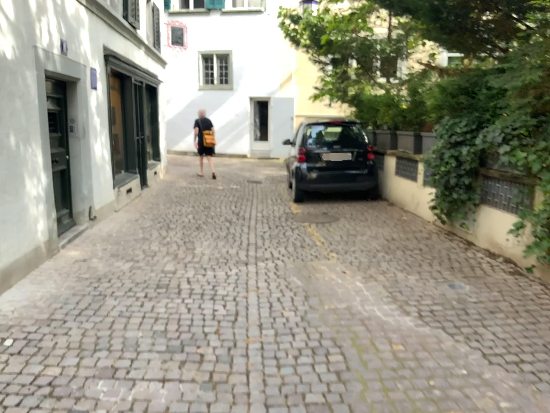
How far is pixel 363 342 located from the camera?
306 centimetres

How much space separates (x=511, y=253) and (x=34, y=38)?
5.29 meters

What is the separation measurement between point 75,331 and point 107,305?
0.47 metres

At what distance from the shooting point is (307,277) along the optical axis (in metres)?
4.38

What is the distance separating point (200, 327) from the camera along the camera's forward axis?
129 inches

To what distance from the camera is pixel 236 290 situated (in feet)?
13.3

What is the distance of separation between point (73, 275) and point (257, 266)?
1.75 m

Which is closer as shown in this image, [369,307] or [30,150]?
[369,307]

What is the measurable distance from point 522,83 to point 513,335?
2277mm

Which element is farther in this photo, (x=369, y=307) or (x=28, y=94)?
(x=28, y=94)

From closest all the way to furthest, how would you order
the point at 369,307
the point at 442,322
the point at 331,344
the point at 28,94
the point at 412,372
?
1. the point at 412,372
2. the point at 331,344
3. the point at 442,322
4. the point at 369,307
5. the point at 28,94

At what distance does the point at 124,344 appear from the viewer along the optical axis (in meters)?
2.97

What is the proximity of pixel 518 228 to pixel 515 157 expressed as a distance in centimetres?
77

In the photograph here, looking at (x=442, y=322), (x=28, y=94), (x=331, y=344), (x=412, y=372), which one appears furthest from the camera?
(x=28, y=94)

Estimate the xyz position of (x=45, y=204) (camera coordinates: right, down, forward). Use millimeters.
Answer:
(-2255, -24, 4625)

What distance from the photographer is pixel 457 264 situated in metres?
4.70

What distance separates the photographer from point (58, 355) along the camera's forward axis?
9.17 feet

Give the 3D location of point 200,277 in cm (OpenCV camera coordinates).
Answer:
(-66, 67, 435)

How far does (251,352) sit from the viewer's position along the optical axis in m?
2.94

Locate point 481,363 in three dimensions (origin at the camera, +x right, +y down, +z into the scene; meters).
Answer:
(1.27, 0.94, 2.78)

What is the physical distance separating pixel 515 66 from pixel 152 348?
3.98 metres

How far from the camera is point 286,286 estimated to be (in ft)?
13.6

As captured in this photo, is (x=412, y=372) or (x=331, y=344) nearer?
(x=412, y=372)
